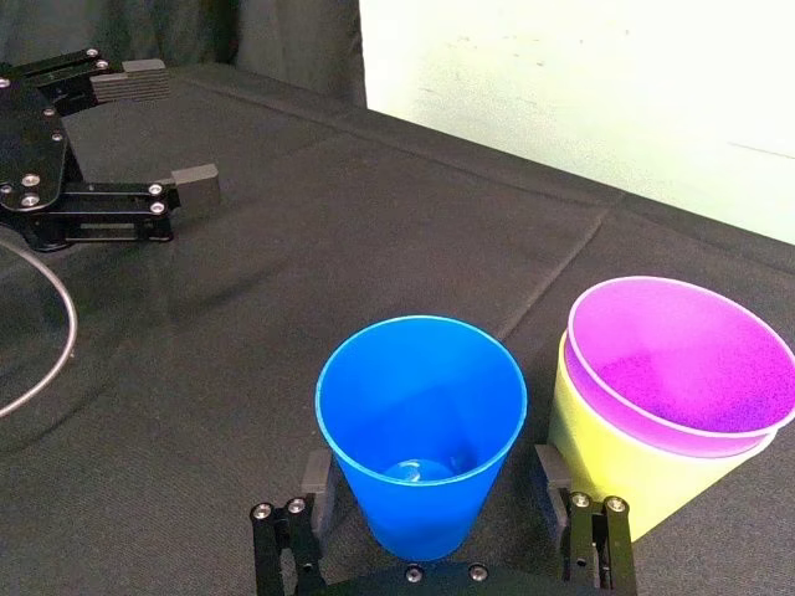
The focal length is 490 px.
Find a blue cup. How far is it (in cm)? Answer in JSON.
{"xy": [421, 411], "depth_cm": 19.9}
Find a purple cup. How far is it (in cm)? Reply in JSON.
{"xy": [677, 360], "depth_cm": 17.4}
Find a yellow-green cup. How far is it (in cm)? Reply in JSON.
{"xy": [609, 466], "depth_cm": 14.4}
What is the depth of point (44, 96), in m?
0.219
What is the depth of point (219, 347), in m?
0.274
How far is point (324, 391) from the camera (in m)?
0.152
